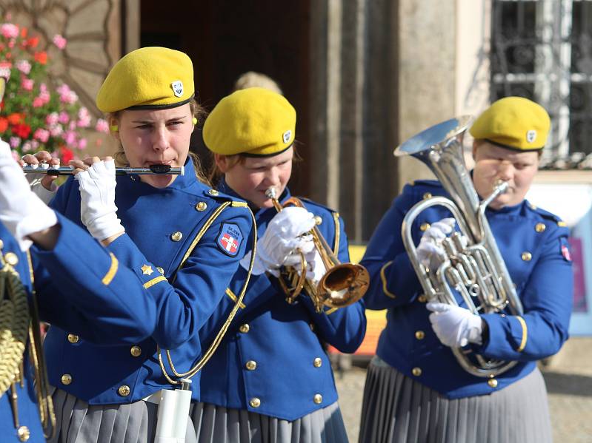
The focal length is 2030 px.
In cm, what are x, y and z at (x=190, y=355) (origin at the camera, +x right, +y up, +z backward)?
(-26, -33, -499)

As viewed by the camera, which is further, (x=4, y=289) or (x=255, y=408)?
(x=255, y=408)

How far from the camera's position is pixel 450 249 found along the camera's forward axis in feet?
21.3

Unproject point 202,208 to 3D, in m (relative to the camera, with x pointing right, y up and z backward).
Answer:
(-0.23, 0.03, -5.01)

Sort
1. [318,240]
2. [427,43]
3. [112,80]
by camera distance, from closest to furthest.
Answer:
[112,80] < [318,240] < [427,43]

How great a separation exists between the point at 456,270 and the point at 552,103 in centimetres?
883

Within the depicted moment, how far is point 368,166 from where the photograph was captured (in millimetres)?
14195

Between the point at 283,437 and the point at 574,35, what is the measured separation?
9804 millimetres

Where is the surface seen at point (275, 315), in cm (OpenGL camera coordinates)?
(-6, -27, -590)

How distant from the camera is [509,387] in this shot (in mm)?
6649

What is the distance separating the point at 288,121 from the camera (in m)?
6.05

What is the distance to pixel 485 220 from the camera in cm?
657

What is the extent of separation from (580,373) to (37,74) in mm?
4762

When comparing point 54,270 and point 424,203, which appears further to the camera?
point 424,203

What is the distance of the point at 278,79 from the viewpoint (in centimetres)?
1819

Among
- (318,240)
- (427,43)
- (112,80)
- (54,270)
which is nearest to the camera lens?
(54,270)

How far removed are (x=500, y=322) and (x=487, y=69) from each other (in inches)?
333

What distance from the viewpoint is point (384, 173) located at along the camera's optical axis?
14.2 meters

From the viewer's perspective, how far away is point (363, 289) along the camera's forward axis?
5.70m

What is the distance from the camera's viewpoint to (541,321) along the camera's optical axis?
6516 millimetres

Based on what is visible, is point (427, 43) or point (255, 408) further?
point (427, 43)

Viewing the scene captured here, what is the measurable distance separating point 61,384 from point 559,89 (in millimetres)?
10815

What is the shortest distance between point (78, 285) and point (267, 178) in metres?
2.28
